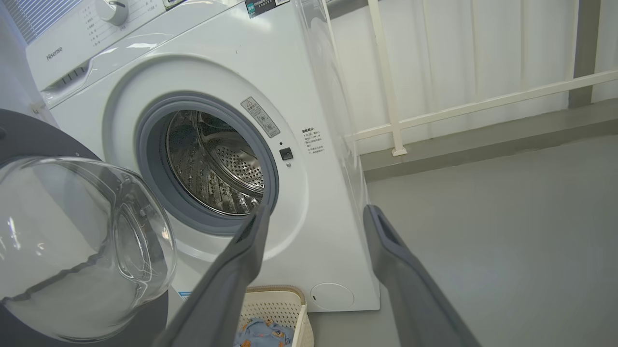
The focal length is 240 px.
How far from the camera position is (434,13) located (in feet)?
3.140

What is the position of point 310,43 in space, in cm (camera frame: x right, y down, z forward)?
(0.4, -19.3, 35.7)

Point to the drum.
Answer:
(212, 164)

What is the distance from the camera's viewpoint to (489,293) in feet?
1.748

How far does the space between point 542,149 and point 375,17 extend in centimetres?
89.8

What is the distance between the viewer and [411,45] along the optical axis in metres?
1.022

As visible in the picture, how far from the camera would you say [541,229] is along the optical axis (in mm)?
637

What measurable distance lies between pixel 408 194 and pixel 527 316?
0.566 m

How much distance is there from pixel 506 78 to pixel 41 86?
152.0cm

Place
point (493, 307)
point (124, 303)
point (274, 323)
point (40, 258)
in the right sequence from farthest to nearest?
point (274, 323) → point (493, 307) → point (124, 303) → point (40, 258)

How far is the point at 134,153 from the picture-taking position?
1.650 ft

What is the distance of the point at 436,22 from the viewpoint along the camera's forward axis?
0.968 m

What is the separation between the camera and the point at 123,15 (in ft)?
1.249

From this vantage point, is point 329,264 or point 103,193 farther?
point 329,264

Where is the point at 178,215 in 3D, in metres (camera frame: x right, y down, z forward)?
(-0.298, 0.102, 0.555)

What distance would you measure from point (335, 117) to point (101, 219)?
40.5 centimetres

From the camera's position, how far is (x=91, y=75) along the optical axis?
438 mm

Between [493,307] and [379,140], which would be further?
[379,140]
